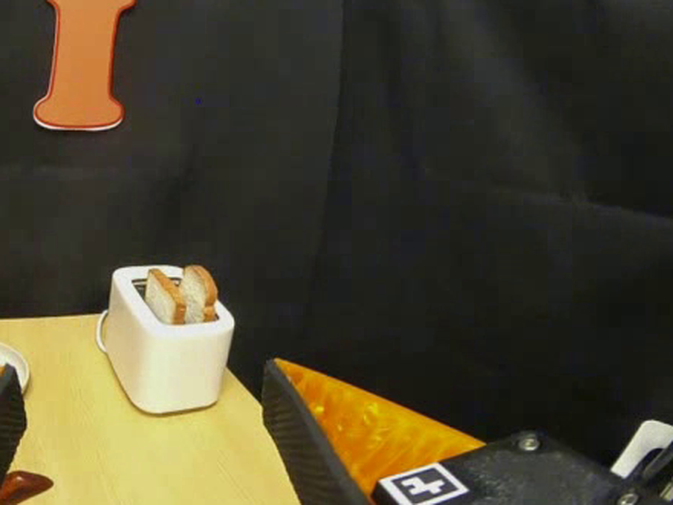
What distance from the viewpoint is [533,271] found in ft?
2.580

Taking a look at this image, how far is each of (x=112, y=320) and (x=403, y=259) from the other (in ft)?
1.800

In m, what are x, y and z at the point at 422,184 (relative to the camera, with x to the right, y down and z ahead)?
(0.166, -0.134, 0.918)

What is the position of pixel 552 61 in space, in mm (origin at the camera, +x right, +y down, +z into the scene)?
(386, -307, 706)

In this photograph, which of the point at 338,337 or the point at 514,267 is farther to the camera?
the point at 338,337

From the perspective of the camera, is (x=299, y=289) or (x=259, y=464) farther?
(x=299, y=289)

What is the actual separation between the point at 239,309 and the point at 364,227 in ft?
1.153

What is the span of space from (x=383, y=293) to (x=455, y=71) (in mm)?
492

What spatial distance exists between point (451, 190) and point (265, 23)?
1.704ft

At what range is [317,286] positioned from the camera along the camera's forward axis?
1133mm

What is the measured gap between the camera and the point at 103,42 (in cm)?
71.5

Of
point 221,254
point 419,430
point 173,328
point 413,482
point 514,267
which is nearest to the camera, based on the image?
point 413,482

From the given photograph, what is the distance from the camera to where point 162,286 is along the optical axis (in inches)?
23.21

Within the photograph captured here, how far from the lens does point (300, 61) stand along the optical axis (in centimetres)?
96.2

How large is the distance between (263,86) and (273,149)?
149 mm

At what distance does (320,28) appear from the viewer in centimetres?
95.4

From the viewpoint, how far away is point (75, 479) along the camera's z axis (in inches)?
18.15

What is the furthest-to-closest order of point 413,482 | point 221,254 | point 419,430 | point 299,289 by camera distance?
1. point 299,289
2. point 221,254
3. point 419,430
4. point 413,482

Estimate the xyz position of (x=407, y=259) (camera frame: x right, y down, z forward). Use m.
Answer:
(0.140, 0.019, 0.960)

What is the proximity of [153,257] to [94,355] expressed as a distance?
0.307m

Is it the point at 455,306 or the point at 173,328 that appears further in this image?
the point at 455,306

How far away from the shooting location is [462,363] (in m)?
0.888

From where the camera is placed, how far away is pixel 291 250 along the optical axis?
112.6 centimetres
